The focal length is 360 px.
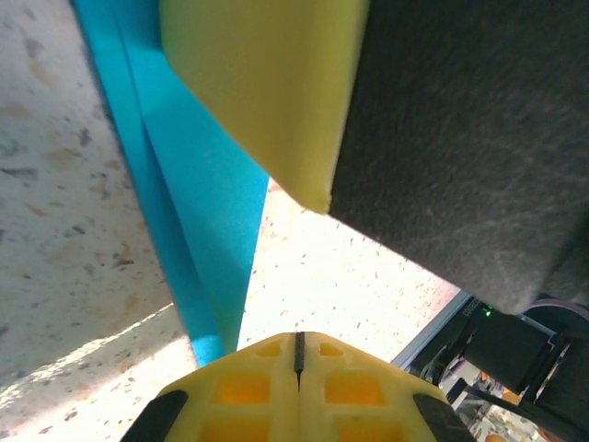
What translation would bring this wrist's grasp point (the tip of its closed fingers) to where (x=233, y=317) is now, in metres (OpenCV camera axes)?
(-0.019, -0.006, 0.011)

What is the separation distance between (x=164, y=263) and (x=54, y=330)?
2.4 centimetres

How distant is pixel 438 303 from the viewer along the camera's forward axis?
26.9cm

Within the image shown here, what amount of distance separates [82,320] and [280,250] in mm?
53

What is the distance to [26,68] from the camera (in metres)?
0.05

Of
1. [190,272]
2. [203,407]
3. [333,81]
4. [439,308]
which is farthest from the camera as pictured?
[439,308]

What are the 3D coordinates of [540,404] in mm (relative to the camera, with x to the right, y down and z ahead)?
(195, 145, 280)

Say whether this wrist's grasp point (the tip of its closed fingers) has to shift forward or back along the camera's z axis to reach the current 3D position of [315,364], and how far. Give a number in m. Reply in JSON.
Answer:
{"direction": "back", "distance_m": 0.021}

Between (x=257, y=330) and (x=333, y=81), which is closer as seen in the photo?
(x=333, y=81)

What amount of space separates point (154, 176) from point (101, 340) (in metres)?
0.04

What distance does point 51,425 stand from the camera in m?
0.08

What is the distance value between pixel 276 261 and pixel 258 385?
0.141 feet

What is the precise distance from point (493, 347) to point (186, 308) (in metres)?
0.32

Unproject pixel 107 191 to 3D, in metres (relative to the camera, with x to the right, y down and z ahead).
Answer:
(-0.034, -0.005, 0.064)

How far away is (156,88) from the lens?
0.06 meters

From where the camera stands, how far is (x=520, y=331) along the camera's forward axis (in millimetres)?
319

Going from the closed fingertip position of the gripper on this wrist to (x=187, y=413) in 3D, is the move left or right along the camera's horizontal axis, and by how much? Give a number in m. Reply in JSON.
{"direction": "left", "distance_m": 0.018}

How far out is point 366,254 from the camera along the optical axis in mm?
148

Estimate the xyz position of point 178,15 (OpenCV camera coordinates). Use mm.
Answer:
(-17, -30, 51)

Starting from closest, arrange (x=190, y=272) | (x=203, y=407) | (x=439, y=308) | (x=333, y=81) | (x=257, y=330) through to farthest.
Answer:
(x=333, y=81) < (x=203, y=407) < (x=190, y=272) < (x=257, y=330) < (x=439, y=308)

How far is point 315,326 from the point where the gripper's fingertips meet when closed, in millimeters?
53

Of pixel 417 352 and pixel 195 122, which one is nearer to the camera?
pixel 195 122

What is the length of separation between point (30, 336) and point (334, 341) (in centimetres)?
6.1

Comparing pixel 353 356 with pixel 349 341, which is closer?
pixel 353 356

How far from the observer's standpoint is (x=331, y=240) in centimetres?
12.5

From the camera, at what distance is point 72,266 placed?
66 millimetres

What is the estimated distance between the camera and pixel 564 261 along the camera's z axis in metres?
0.04
